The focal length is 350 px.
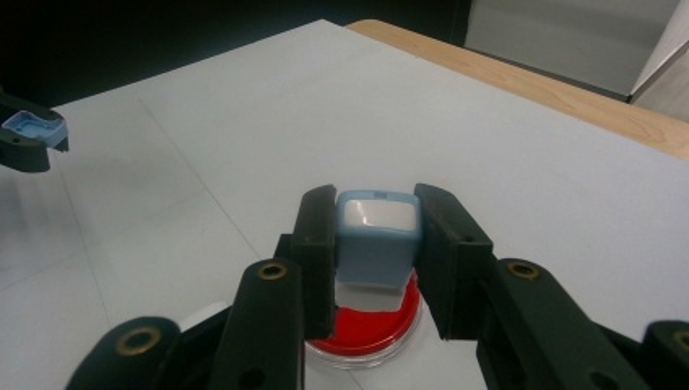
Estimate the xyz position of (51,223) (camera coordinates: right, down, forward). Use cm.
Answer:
(-22.4, 2.2, 26.9)

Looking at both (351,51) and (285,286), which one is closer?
(285,286)

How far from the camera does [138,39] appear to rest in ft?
1.57

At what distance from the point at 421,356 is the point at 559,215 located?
0.14 meters

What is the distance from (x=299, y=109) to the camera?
36.2 centimetres

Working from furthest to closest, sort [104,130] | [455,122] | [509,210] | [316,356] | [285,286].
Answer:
[104,130], [455,122], [509,210], [316,356], [285,286]

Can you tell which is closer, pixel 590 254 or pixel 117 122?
pixel 590 254

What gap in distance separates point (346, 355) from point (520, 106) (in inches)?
11.51

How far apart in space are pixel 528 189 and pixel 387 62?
241mm

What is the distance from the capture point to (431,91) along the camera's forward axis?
1.224 ft

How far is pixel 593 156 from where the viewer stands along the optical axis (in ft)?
0.93

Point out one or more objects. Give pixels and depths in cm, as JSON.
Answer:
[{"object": "red petri dish", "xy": [366, 333], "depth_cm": 17.9}, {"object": "blue-rimmed stamp block", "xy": [374, 233], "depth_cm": 8.6}]

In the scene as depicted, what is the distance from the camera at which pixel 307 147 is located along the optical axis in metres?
0.32

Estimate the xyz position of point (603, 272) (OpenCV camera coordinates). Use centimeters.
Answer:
(15.6, 4.7, 21.0)

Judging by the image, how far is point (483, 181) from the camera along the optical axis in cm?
27.2

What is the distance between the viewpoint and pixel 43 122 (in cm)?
20.2

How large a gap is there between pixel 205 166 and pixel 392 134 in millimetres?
168

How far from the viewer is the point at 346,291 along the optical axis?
0.325 ft
